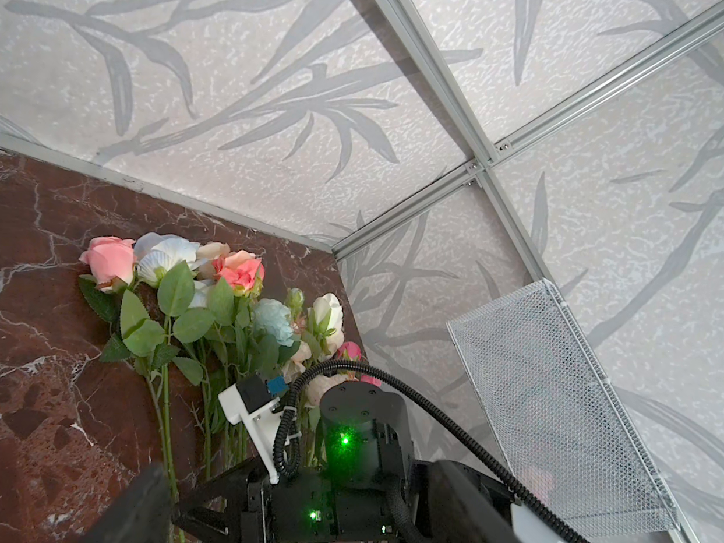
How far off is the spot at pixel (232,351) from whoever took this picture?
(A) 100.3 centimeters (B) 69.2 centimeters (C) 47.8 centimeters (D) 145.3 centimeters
(C) 47.8 centimeters
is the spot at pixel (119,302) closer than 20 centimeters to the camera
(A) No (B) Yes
(A) No
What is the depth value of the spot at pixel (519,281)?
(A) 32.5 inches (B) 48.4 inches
(A) 32.5 inches
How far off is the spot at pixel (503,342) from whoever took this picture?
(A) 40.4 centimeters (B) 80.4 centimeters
(B) 80.4 centimeters
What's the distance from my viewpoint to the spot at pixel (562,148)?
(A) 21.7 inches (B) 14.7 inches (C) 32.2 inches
(C) 32.2 inches
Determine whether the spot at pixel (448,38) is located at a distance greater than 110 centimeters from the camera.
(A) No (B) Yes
(A) No
